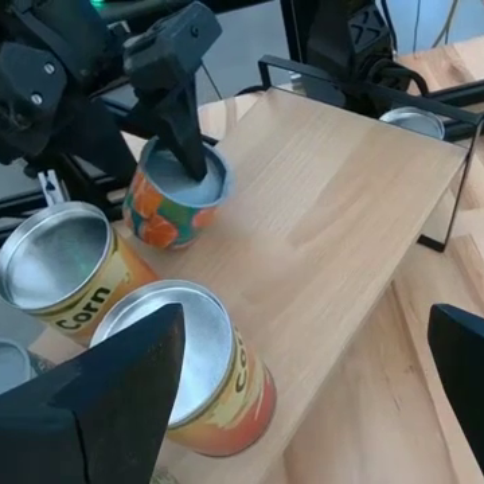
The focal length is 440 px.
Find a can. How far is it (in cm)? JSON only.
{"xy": [70, 268], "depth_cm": 23.3}
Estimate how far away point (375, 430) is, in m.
0.377
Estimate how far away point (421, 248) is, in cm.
46.5
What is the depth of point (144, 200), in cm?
29.2
